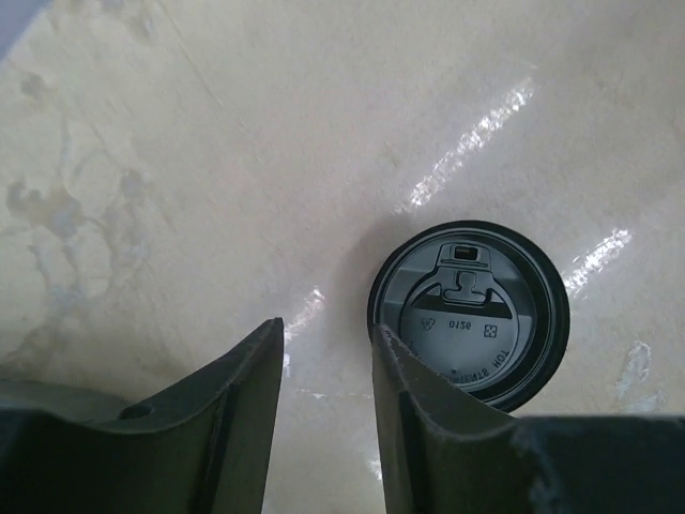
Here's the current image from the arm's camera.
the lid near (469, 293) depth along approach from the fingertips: 4.1 centimetres
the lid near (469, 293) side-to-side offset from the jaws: right: 6.6 centimetres
